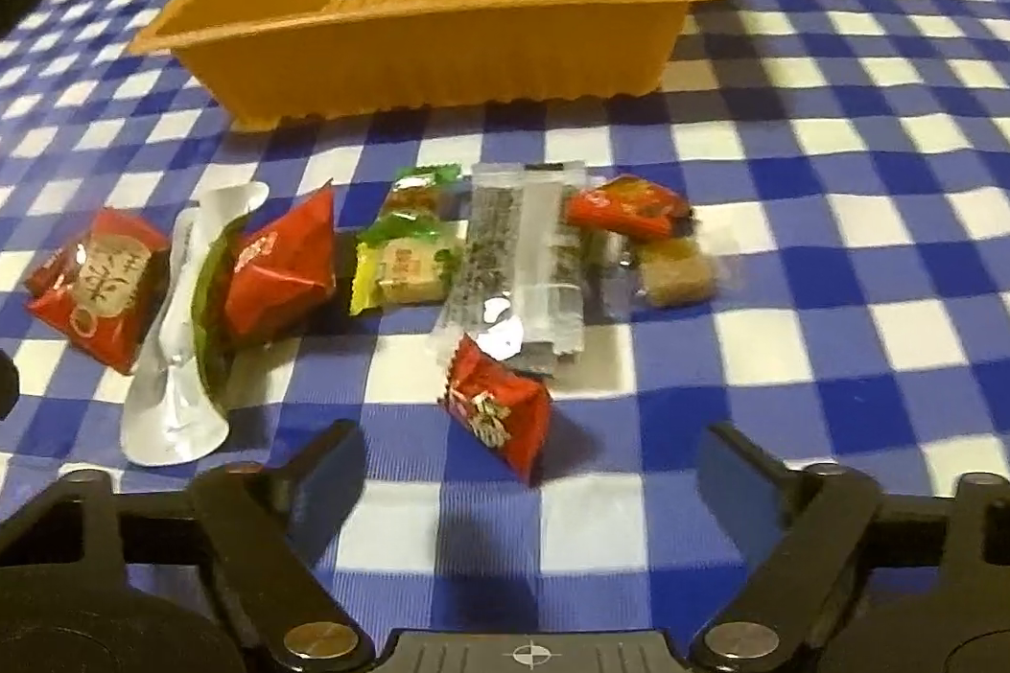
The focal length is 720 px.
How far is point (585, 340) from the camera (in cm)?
22.5
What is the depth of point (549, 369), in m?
0.20
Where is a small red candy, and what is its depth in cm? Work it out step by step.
Pixel: (498, 417)
Opposite edges: (477, 438), (517, 373)
Span in pixels = sqrt((517 - 477)^2 + (438 - 373)^2) = 76 px
True span: about 2.1 cm
Depth = focal length * true span / span in pixels = 720 * 2.1 / 76 = 19.9 cm
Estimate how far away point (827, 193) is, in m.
0.26
